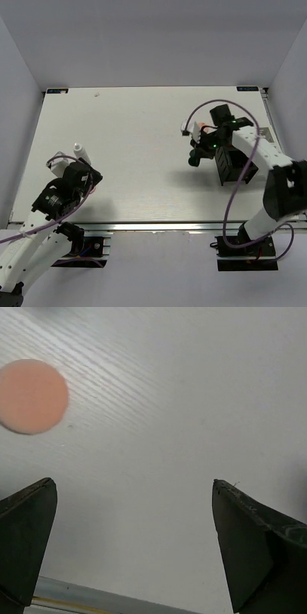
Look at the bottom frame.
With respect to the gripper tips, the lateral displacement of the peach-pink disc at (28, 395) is 3.4 inches to the left.
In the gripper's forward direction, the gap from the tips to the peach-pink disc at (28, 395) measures 4.0 inches.
